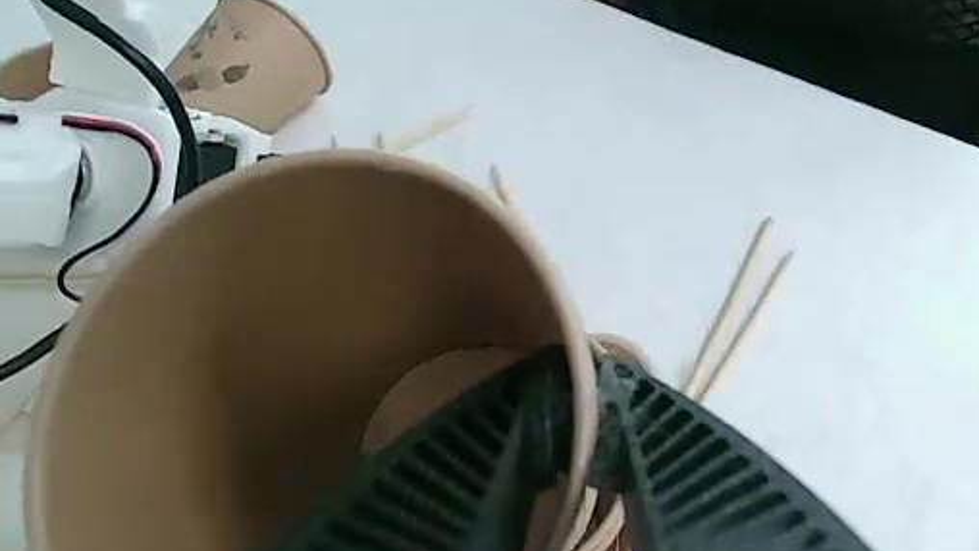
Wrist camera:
### Let's figure out how wide the brown paper cup at (x=255, y=66) is. Measure in centimeters. Roughly is fine. Leave out the unit.
7

### Tell me the distance from the viewpoint to the brown paper cup at (x=255, y=66). Measure in centimeters. Roughly is fine. Leave out the unit.
45

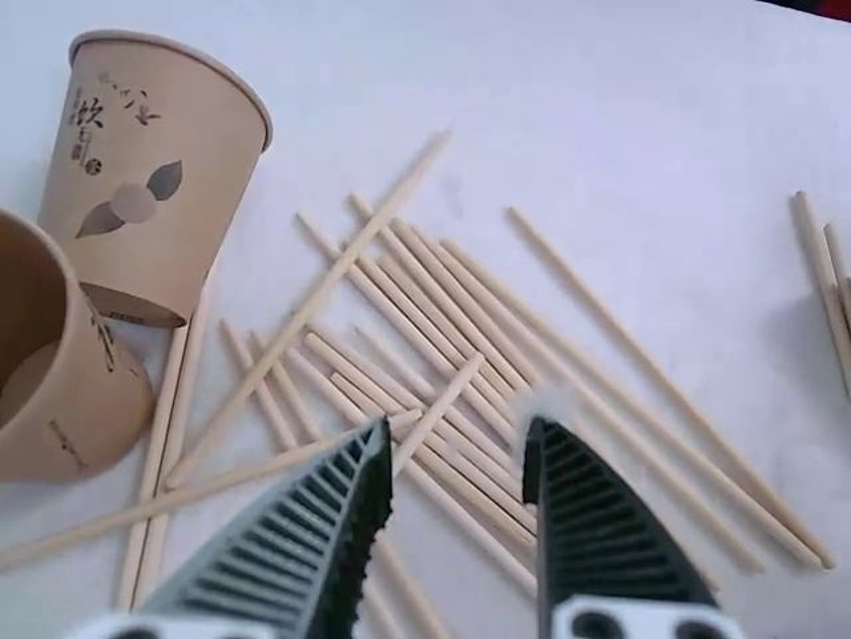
### Tell me the distance from the viewpoint to the brown paper cup at (x=164, y=136). Measure in centimeters. Roughly is fine. Leave out the unit.
17

